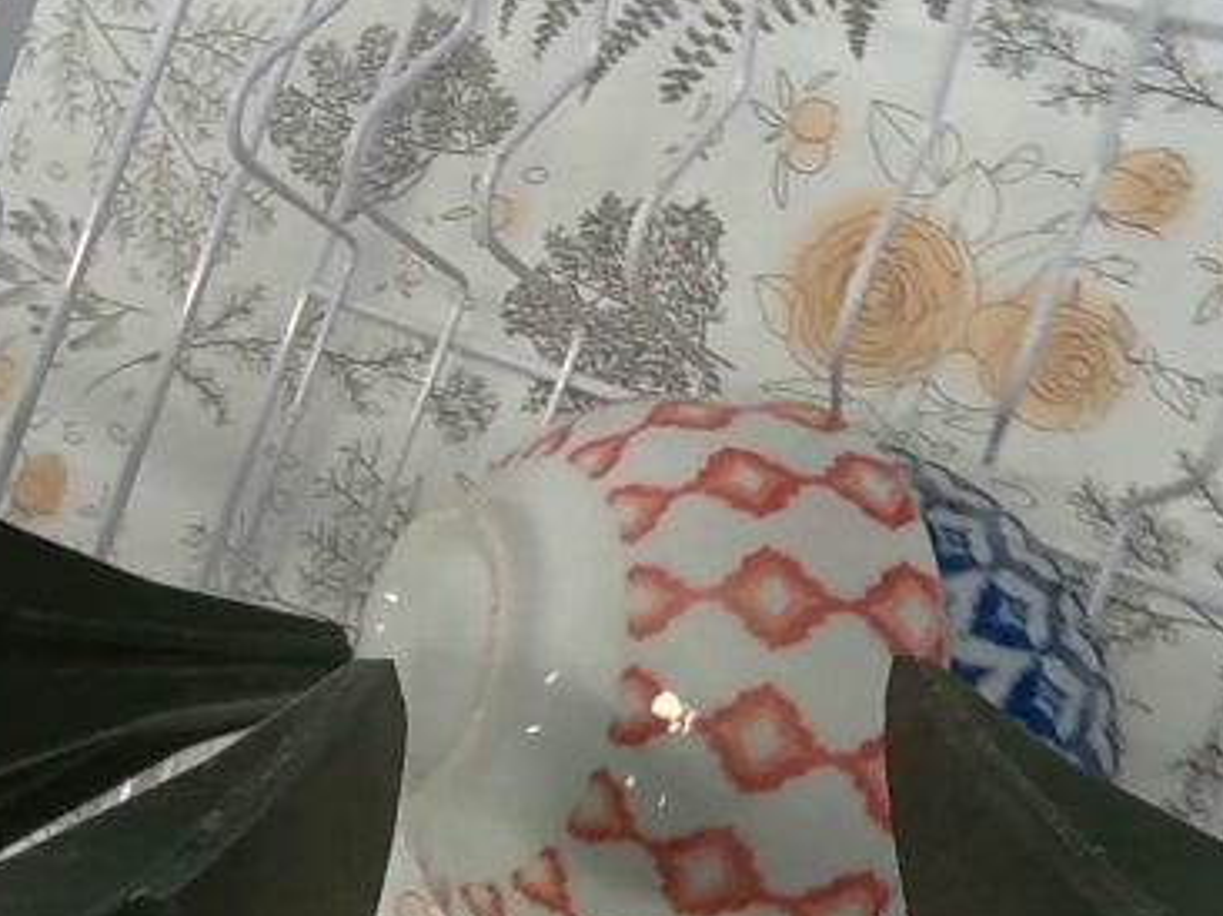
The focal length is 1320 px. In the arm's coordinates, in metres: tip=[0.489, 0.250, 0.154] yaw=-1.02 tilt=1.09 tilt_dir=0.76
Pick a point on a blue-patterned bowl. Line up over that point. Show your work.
Blue-patterned bowl: at (1014, 616)
Going straight down, the gripper lands at: (747, 704)
Error right in the image ≈ 0.032 m
Error up in the image ≈ 0.016 m
Image right, in the arm's axes = (cos(yaw), sin(yaw)) = (cos(-1.02), sin(-1.02)) = (0.523, -0.852)
Image up, in the arm's axes = (-sin(yaw), cos(yaw)) = (0.852, 0.523)
Move = error right · image right + error up · image up = 0.032 · (0.523, -0.852) + 0.016 · (0.852, 0.523) = (0.030, -0.019) m
New position = tip + move = (0.489, 0.250) + (0.030, -0.019) = (0.519, 0.231) m
Distance to move = √(0.030² + (-0.019)²) = 0.036 m
Lined up before moving (within 0.02 m)? 0.036 ≥ 0.02, so no
